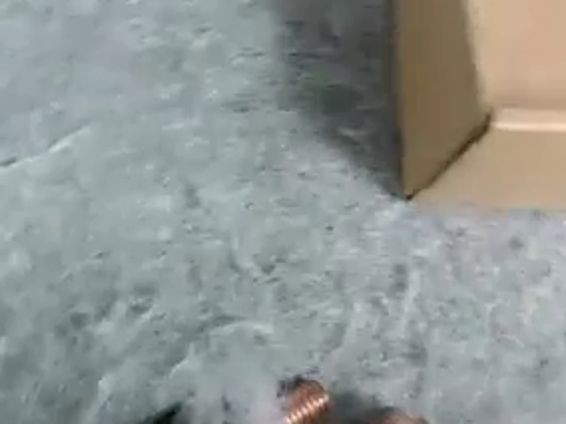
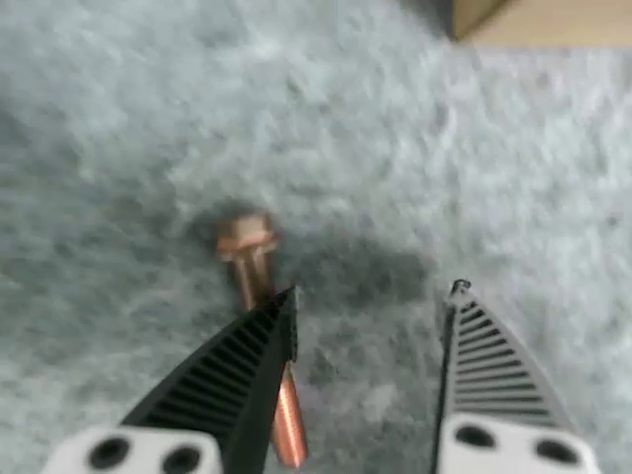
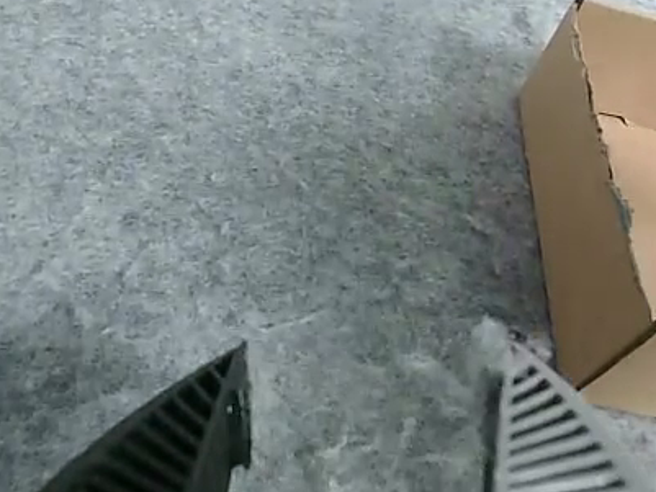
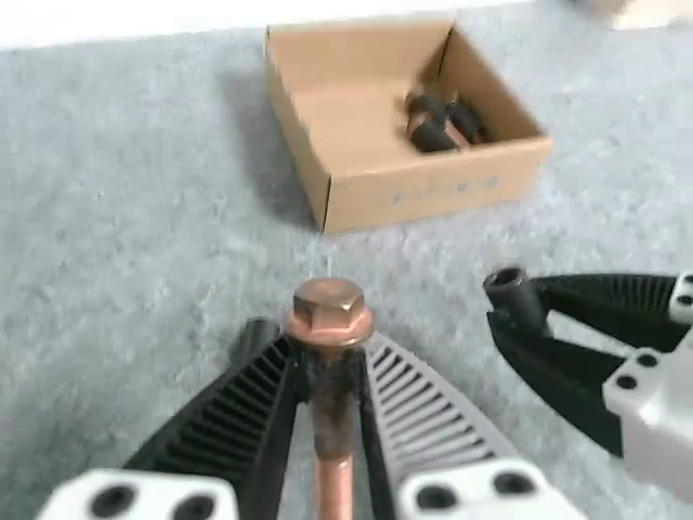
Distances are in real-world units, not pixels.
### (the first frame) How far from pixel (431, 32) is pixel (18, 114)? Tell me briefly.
I get 9.8 cm.

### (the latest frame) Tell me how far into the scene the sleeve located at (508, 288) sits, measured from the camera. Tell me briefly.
Somewhere near 18.5 cm.

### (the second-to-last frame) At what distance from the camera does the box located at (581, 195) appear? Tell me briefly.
Close to 25.2 cm.

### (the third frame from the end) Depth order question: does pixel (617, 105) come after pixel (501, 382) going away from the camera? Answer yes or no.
Yes

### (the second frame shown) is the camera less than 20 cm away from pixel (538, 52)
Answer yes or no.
Yes

